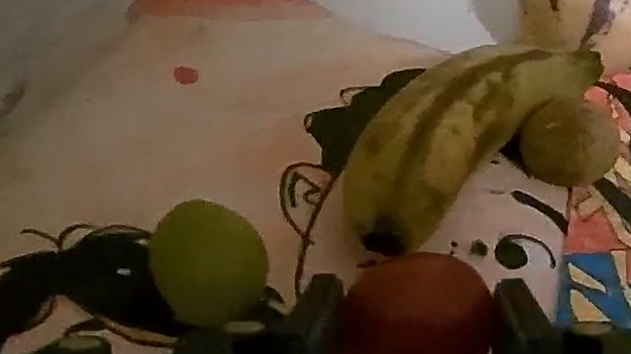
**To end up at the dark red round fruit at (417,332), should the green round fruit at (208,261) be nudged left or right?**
right

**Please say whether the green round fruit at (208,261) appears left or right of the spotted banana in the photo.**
left

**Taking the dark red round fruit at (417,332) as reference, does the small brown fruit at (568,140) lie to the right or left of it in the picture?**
right

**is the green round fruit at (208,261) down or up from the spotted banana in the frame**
down

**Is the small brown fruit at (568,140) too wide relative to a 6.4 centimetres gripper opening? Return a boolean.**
false

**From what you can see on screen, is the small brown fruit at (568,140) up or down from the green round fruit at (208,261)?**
up

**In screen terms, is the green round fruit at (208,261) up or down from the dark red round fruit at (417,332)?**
up

